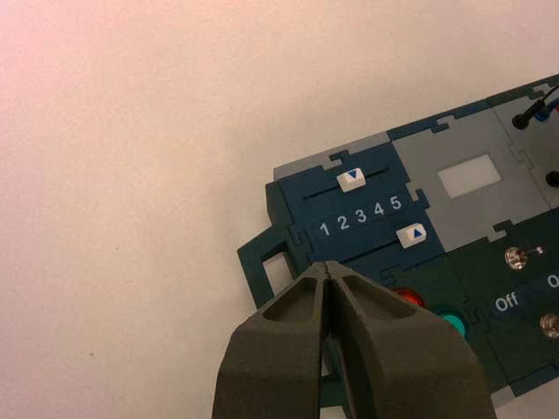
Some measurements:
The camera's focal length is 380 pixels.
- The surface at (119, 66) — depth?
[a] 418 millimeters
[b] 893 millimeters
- [a] 418 millimeters
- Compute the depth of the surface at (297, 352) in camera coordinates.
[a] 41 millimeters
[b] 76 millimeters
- [b] 76 millimeters
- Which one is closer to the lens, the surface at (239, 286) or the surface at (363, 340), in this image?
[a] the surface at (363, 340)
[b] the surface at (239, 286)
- [a] the surface at (363, 340)
